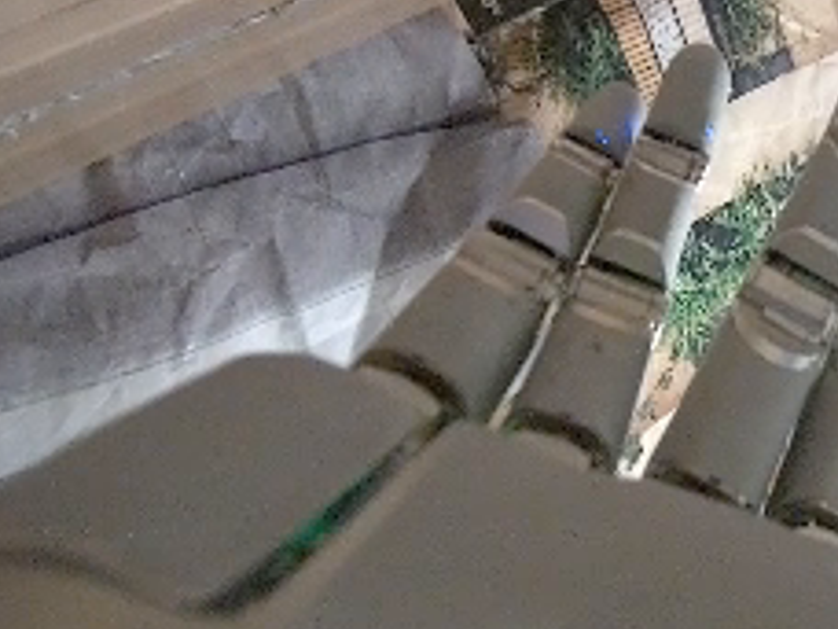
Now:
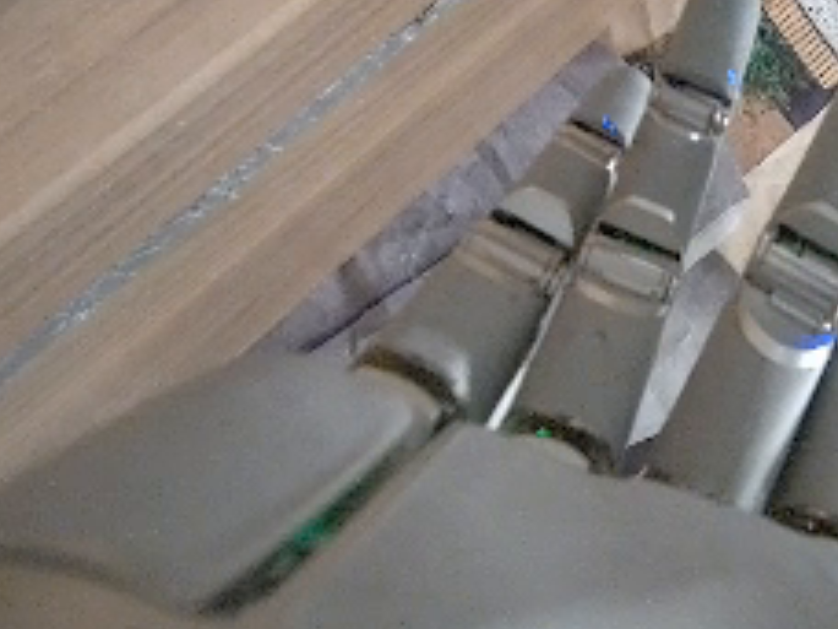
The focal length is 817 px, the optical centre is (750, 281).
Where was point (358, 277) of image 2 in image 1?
[108, 182]
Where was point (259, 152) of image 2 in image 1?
[58, 100]
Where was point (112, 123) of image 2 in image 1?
out of view
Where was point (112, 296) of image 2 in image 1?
out of view
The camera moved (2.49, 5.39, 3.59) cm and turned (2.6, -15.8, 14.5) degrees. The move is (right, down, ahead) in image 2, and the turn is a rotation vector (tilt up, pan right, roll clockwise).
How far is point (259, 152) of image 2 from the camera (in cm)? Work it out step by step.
Same point in image 1: (58, 100)
Lens distortion: small, but non-square pixels can throw off triangulation
Depth by eye ≈ 31.5 cm
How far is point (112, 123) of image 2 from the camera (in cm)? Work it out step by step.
Same point in image 1: out of view, so can't triangulate
Depth by eye ≈ 22.6 cm
